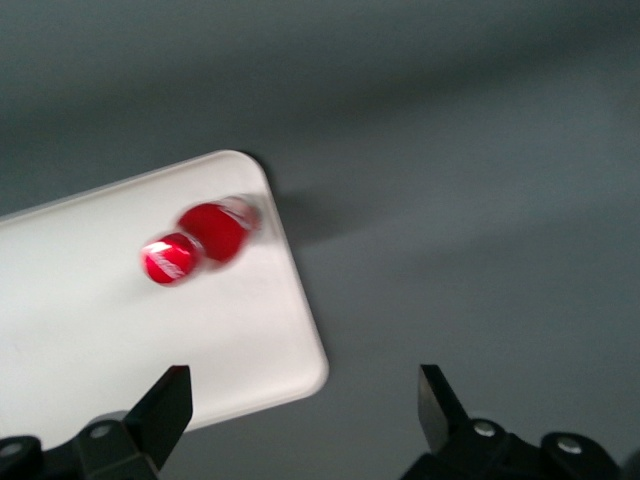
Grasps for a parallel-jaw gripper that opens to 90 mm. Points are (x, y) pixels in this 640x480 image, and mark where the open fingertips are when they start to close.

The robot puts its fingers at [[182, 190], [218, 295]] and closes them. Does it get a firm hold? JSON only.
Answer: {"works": true}

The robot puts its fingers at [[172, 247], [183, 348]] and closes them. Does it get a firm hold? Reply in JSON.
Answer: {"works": false, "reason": "finger_hits_object"}

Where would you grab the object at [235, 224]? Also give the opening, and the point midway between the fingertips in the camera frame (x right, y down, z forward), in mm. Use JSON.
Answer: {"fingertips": [[192, 188], [201, 306]], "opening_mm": 83, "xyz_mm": [-88, 6, 264]}

